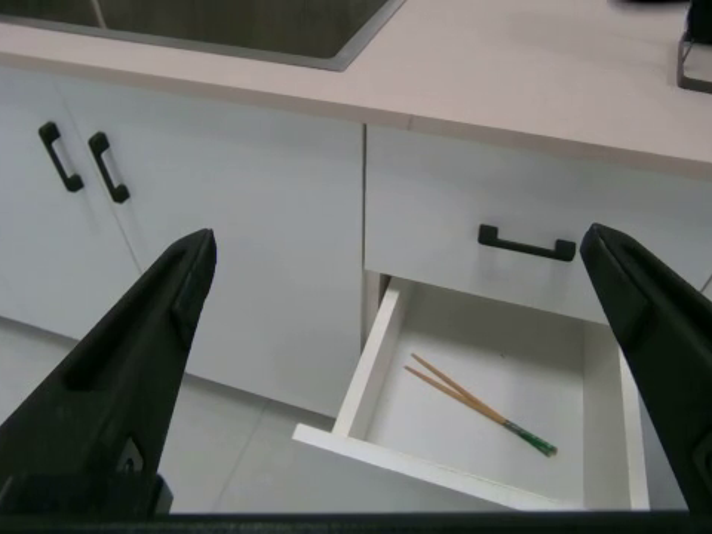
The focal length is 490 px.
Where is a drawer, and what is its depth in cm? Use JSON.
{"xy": [539, 362], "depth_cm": 75.0}
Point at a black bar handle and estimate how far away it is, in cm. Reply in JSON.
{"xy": [48, 131], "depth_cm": 62.4}
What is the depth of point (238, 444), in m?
0.99
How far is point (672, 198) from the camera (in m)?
0.46
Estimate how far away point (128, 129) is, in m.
0.59
